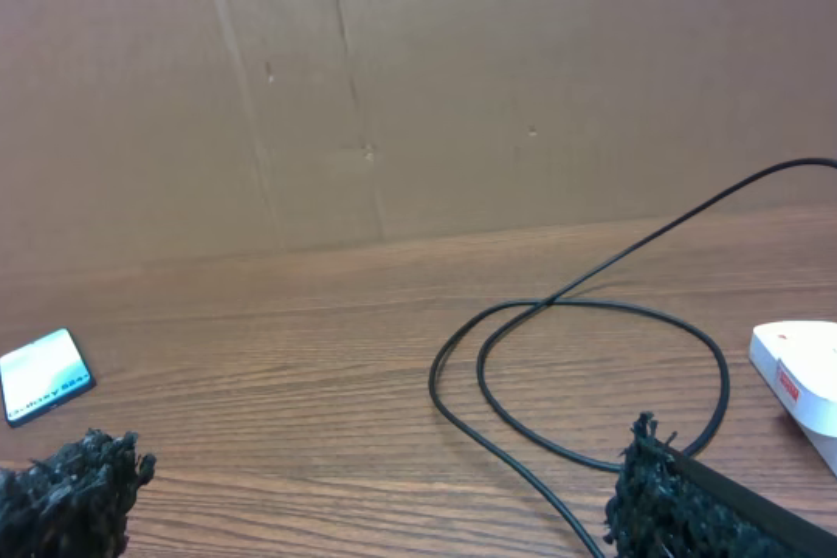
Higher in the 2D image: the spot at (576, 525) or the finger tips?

the finger tips

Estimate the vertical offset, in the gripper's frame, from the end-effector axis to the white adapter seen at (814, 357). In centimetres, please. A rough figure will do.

8 cm down

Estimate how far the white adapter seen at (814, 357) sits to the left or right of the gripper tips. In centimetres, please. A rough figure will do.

23 cm right

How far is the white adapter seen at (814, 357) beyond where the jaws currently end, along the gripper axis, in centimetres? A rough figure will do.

16 cm

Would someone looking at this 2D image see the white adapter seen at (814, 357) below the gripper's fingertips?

no

